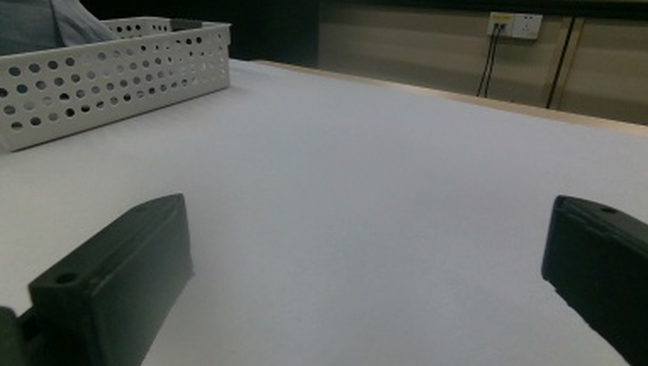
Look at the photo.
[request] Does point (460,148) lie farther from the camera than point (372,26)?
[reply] No.
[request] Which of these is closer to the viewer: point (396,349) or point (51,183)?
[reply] Point (396,349).
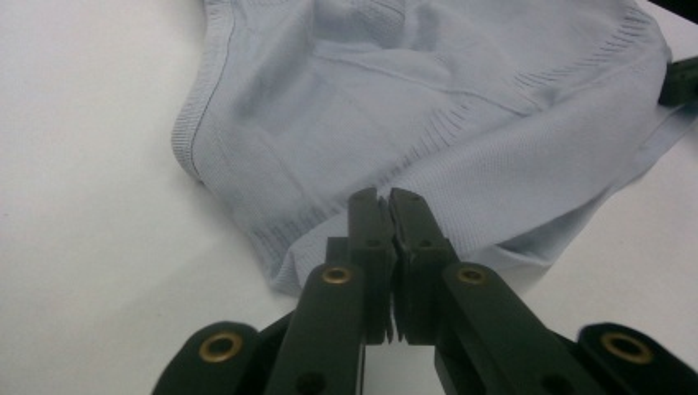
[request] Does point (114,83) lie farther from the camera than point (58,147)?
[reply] Yes.
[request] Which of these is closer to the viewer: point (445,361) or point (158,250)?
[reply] Point (445,361).
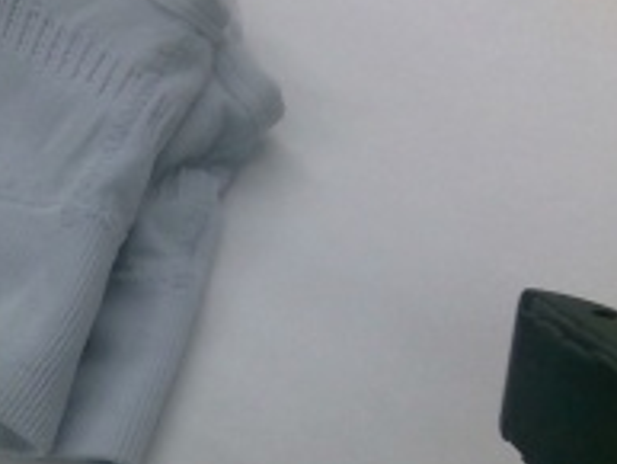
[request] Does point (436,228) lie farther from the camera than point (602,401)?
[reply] Yes.
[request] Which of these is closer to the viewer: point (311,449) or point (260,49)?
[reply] Point (311,449).
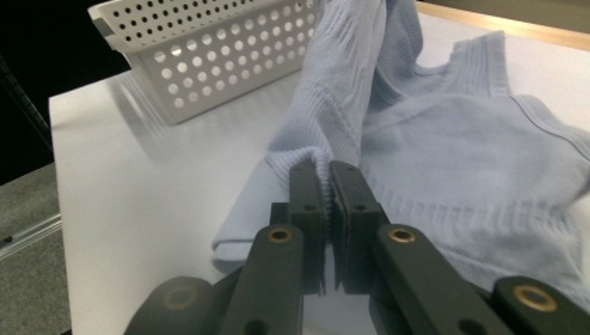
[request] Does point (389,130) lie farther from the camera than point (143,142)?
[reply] No.
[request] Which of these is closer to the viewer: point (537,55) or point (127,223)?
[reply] Point (127,223).
